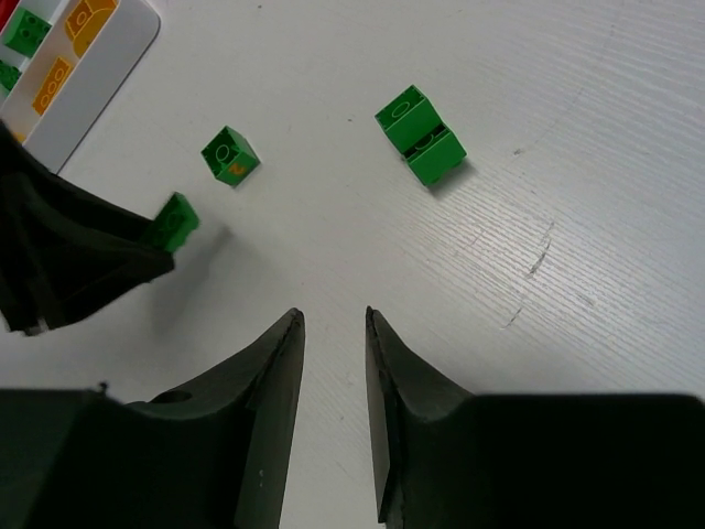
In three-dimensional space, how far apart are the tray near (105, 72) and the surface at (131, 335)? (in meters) 0.263 m
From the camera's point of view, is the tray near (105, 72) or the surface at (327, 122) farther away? the tray near (105, 72)
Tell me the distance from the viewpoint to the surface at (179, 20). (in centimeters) 41.9 cm
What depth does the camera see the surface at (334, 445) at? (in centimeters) 28.8 cm
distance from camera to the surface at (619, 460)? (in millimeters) 31 mm
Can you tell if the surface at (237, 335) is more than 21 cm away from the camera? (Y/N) Y
